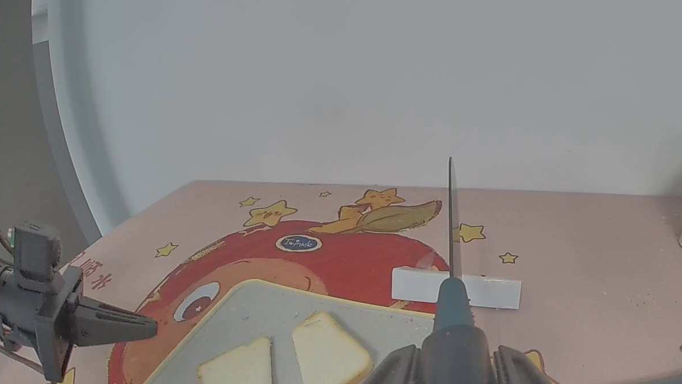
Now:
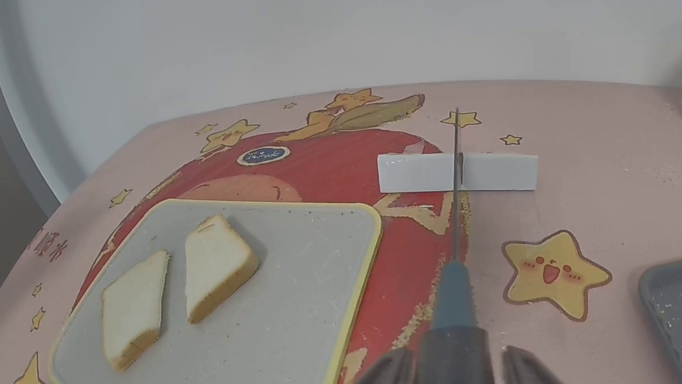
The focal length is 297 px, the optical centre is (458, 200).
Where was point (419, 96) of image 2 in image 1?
[437, 203]
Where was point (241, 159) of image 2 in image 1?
[279, 243]
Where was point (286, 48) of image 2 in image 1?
[326, 143]
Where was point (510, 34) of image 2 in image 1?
[521, 151]
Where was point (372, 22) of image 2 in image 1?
[402, 132]
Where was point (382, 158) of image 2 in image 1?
[396, 273]
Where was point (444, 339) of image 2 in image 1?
on the gripper
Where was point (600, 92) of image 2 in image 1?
[600, 206]
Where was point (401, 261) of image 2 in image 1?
hidden
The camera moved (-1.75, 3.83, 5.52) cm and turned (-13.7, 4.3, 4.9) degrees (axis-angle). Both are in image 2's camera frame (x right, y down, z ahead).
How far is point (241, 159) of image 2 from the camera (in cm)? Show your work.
Same point in image 1: (279, 243)
Lens distortion: too large to triangulate
Estimated depth ≈ 27.5 cm
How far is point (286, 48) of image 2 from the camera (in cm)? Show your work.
Same point in image 1: (326, 143)
Lens distortion: too large to triangulate
Estimated depth ≈ 36.7 cm
